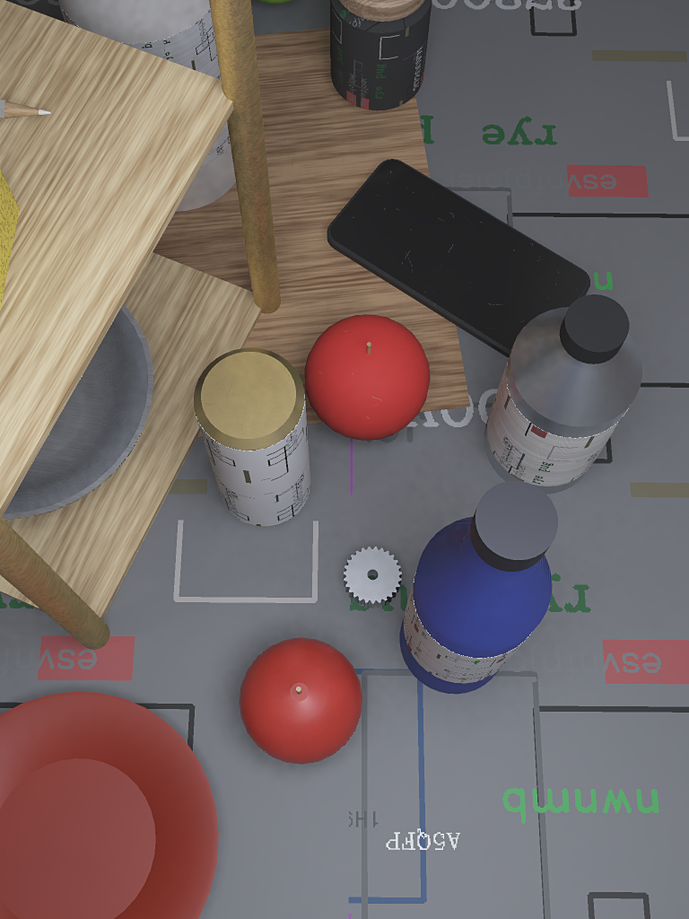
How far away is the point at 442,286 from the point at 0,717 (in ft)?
1.18

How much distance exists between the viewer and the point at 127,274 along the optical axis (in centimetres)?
46.2

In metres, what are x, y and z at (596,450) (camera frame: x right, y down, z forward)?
(0.136, -0.005, 0.592)

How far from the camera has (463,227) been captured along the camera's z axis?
2.281 feet

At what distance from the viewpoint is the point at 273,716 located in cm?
54.5

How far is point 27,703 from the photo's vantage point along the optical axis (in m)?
0.59

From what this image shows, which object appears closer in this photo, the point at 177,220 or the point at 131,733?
the point at 131,733

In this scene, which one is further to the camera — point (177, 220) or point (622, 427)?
point (177, 220)

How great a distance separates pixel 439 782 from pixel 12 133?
15.26 inches

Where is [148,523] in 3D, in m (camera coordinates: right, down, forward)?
(-0.113, 0.037, 0.630)

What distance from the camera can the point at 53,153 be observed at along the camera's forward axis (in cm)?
48.2

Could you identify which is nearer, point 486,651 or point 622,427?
point 486,651

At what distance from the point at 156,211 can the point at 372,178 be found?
10.46 inches

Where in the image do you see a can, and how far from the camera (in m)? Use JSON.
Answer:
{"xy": [256, 434], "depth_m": 0.512}

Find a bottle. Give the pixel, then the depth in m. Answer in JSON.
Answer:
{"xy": [480, 590], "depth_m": 0.440}

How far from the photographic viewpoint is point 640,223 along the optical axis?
0.71 meters

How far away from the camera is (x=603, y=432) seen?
22.03 inches

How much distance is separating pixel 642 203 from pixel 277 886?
47.2 cm

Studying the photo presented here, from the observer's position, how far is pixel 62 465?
0.64 metres
